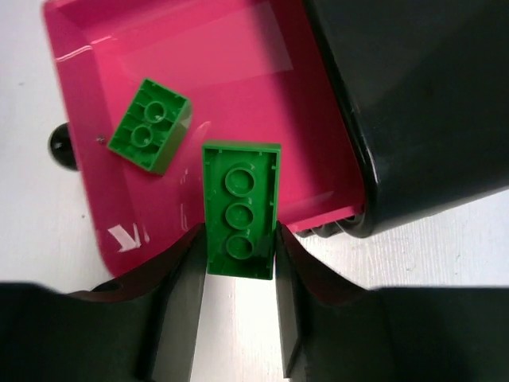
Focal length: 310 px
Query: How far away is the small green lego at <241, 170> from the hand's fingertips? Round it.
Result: Roughly 3 centimeters.
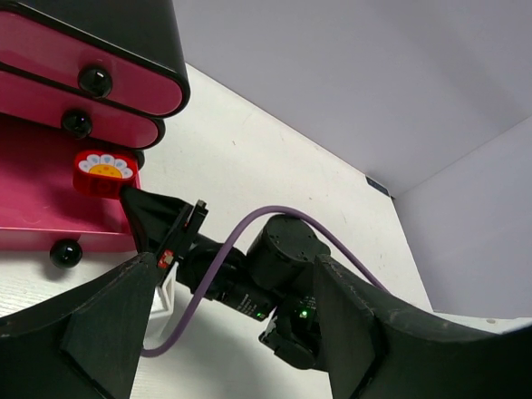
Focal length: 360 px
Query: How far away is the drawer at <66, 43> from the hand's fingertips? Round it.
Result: Roughly 27 centimeters.
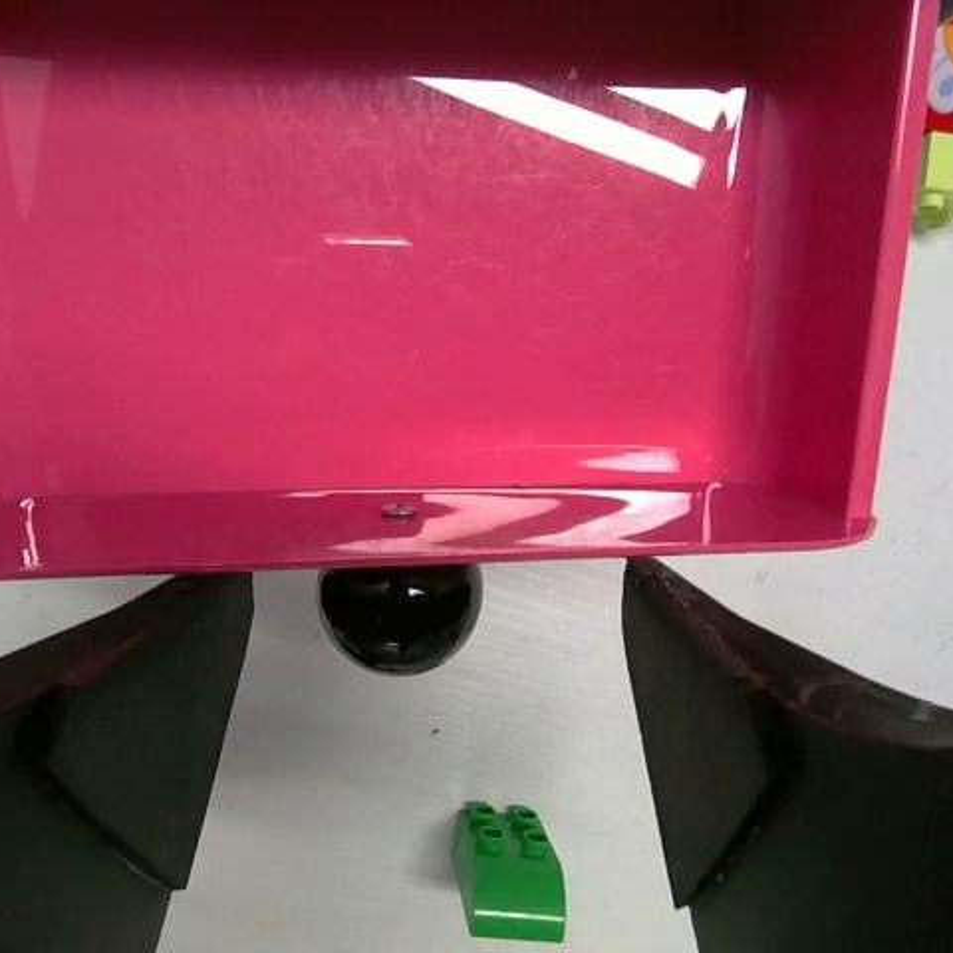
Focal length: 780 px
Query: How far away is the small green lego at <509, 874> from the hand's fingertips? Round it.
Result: Roughly 16 centimeters.
